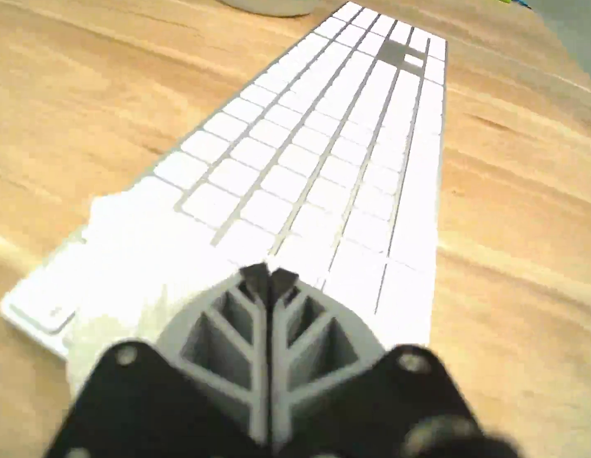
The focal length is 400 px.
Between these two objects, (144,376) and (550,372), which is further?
(550,372)

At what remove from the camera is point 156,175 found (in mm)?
147

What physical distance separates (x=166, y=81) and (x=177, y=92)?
0.012 meters

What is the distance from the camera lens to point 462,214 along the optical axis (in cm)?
19.0

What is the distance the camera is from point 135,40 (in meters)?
0.242

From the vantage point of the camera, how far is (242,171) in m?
0.162

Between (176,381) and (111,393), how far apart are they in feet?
0.038

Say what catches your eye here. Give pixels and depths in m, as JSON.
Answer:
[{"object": "thin white disinfecting wipe", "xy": [111, 220], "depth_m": 0.122}, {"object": "long white keyboard", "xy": [317, 161], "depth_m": 0.181}]

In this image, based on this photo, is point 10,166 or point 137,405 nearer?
point 137,405

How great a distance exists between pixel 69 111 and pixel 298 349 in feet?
0.519

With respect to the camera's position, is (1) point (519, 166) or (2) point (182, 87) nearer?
(2) point (182, 87)

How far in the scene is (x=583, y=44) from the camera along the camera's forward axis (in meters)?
1.057

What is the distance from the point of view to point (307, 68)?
9.86 inches

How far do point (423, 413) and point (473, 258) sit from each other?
11.7 centimetres

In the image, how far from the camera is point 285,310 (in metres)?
0.101

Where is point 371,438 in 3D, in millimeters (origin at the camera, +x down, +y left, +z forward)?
(32, -12, 63)

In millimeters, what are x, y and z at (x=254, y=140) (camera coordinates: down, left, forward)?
(-39, 18, 178)

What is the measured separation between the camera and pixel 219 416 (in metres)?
0.066
